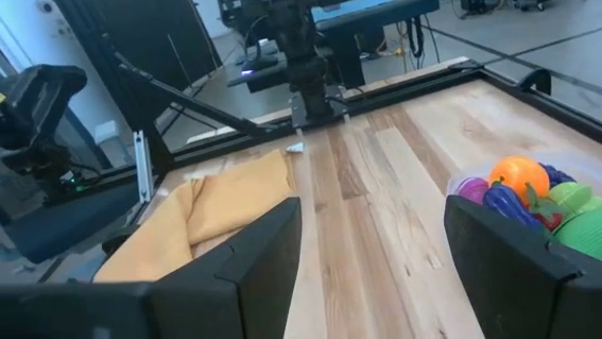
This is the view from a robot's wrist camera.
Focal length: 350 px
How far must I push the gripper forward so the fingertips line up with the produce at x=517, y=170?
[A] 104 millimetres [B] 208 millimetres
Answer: [B]
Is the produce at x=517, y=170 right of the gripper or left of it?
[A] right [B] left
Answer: [A]
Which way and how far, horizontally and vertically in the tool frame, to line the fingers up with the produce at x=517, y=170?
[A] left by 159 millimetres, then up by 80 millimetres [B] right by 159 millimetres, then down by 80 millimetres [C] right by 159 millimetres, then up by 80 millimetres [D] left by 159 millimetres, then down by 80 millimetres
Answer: [B]
